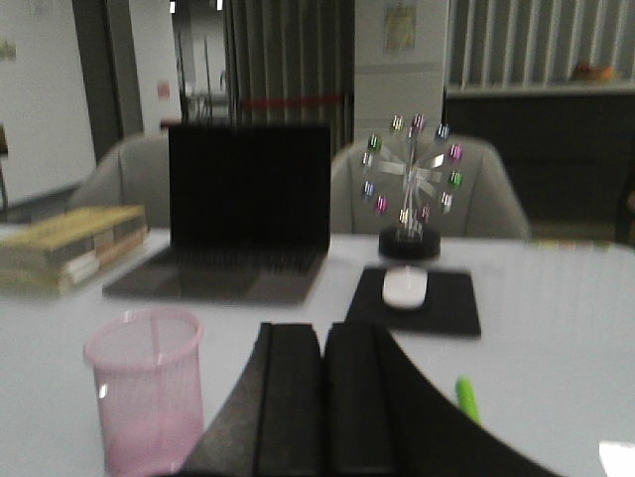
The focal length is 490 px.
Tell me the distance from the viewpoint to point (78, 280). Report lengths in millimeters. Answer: Its depth is about 738 millimeters.
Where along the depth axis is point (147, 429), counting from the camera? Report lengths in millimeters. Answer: Its depth is about 369 millimeters.
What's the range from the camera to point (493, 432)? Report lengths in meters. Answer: I'd say 0.411 meters.
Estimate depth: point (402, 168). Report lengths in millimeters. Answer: Around 833 millimeters.
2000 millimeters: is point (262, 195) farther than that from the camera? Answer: No.
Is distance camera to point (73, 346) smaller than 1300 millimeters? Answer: Yes.
